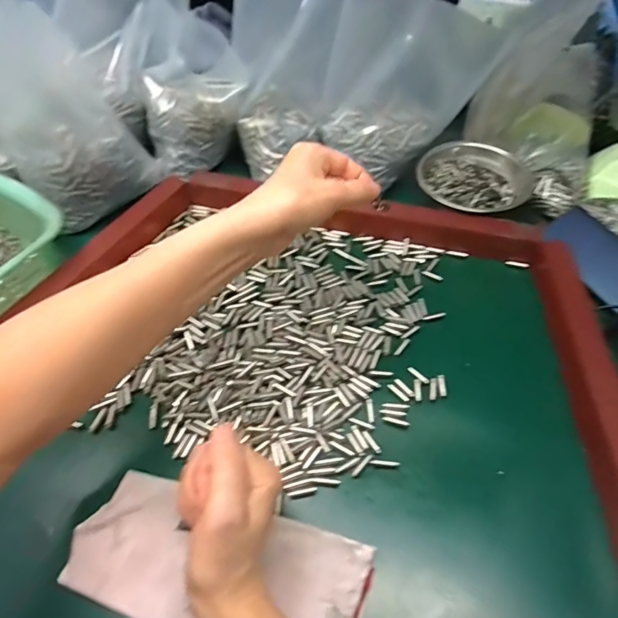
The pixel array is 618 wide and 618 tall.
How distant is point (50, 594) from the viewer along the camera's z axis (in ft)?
0.978

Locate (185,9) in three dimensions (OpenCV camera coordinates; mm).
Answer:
(-133, -326, 471)

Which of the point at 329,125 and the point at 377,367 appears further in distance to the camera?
the point at 329,125

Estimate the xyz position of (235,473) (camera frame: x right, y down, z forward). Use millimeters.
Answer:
(-39, 89, 241)

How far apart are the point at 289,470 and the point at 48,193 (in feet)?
1.274

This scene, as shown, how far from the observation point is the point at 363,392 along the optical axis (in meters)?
0.378

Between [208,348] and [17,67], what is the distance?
0.372m

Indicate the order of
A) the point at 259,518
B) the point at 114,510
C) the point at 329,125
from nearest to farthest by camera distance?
1. the point at 259,518
2. the point at 114,510
3. the point at 329,125

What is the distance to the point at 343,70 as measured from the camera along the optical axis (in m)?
0.466

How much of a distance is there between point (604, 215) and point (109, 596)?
567 mm

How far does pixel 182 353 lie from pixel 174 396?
0.138ft

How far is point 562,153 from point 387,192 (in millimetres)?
212

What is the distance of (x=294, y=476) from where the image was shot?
0.337 meters

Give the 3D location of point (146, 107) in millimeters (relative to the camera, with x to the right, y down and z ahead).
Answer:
(-203, -253, 548)

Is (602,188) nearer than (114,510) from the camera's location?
No

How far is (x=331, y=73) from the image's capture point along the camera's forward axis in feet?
1.548

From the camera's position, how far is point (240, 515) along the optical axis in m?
0.232

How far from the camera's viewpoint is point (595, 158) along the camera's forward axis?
0.477 m

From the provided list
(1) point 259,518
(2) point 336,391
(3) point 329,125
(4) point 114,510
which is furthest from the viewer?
(3) point 329,125

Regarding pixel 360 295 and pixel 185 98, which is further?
pixel 185 98

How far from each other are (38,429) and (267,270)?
10.48 inches

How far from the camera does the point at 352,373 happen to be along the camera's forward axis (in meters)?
0.391

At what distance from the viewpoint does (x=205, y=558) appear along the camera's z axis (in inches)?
8.98
